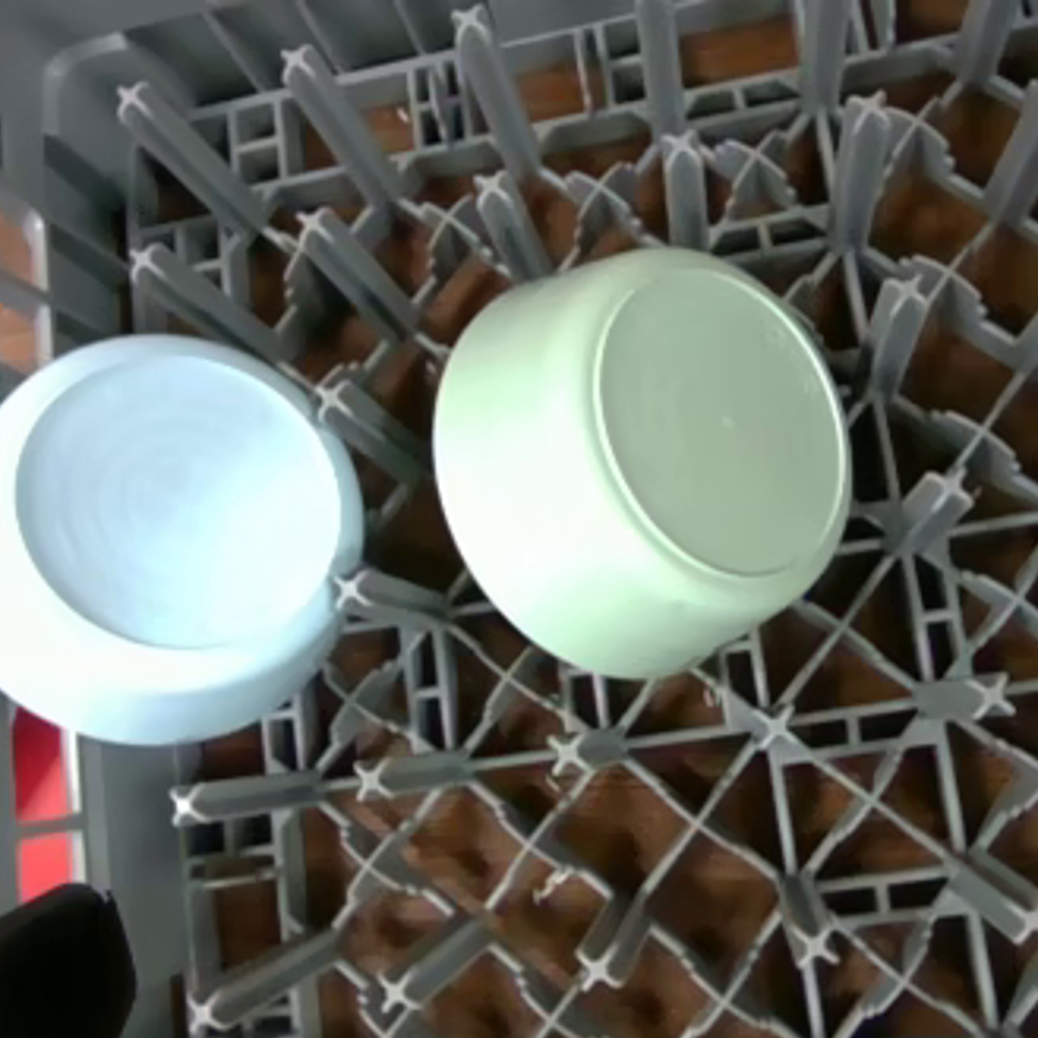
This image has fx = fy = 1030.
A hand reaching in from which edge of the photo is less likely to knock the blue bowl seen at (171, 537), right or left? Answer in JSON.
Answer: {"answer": "right"}
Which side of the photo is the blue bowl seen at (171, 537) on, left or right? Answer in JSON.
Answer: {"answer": "left"}
